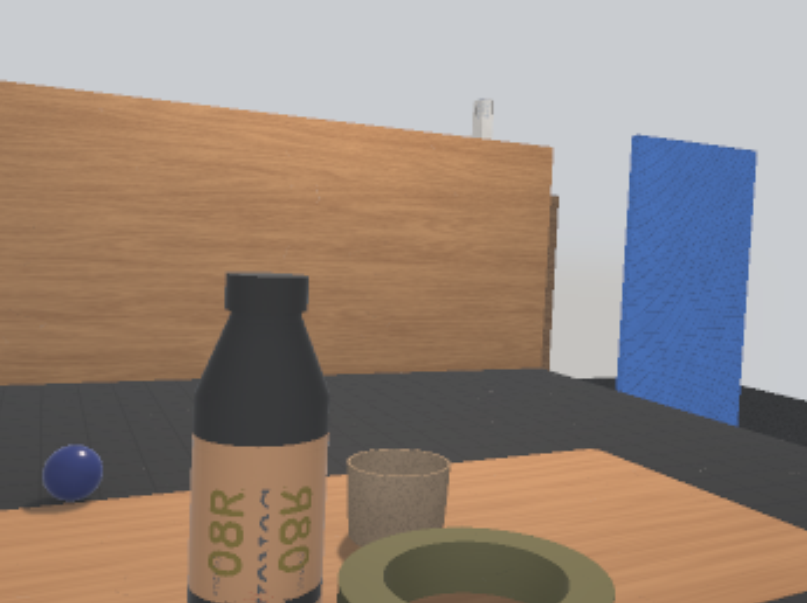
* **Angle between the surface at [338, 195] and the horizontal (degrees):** 90
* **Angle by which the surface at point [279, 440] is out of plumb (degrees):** 1
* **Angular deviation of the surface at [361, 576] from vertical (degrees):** 90
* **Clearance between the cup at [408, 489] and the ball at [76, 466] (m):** 0.15
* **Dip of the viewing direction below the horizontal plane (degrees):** 4
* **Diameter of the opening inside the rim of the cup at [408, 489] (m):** 0.05
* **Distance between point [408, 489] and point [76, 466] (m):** 0.19
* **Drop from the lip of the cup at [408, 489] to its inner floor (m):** 0.04
